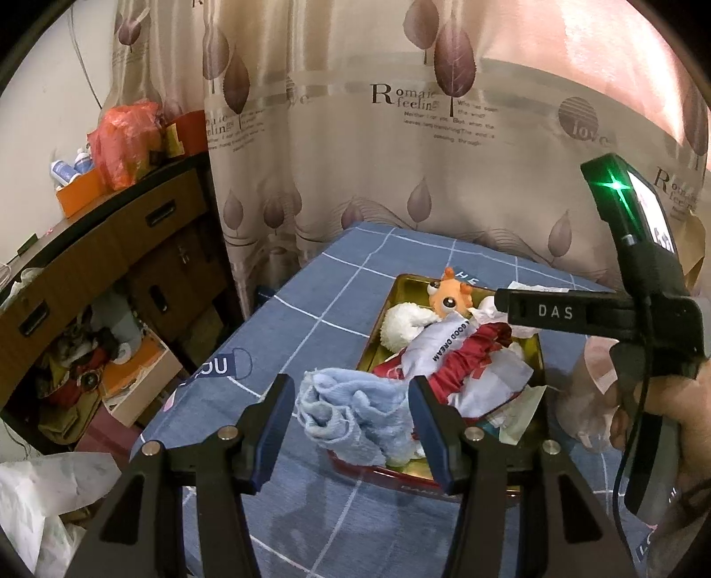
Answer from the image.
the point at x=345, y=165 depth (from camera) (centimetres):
48.8
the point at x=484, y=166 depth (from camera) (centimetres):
37.5
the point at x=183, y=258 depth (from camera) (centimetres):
66.1
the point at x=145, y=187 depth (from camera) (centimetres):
47.5
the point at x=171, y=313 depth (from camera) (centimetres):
68.7
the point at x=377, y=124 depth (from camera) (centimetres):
41.3
